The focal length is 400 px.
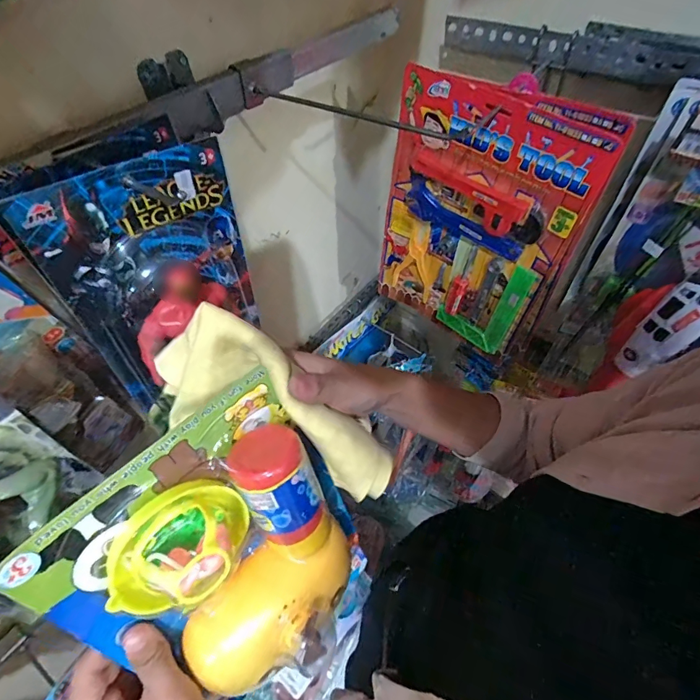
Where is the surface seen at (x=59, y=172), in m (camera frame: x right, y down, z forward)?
(-0.203, -0.124, 0.284)

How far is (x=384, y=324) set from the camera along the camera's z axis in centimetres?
104.6

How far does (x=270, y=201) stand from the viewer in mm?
597

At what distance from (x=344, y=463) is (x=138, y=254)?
223mm

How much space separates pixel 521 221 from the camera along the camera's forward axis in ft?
1.55

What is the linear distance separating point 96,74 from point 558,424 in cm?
51.7

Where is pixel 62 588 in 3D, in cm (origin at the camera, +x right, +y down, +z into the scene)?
(-15.1, 12.5, 21.6)

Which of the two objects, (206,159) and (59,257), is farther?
(206,159)

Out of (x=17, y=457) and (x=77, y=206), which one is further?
(x=17, y=457)

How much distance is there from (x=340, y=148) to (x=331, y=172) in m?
0.04

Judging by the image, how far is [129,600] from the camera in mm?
230

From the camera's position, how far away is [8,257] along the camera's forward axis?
0.966ft

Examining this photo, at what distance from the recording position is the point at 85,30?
339 millimetres

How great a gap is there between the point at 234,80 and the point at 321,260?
1.320ft

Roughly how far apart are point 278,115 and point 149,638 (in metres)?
0.54

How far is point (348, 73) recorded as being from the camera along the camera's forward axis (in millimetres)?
590

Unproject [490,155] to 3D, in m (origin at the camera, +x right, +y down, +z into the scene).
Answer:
(0.161, -0.224, 0.459)

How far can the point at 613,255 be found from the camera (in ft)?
1.61

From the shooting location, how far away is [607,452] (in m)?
0.26

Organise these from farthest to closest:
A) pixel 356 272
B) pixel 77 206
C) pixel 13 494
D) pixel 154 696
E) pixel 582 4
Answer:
pixel 356 272 > pixel 582 4 > pixel 13 494 > pixel 77 206 > pixel 154 696

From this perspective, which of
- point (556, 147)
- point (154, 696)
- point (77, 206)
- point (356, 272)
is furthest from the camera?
point (356, 272)

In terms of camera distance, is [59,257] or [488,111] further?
[488,111]

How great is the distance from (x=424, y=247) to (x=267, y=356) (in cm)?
43.5
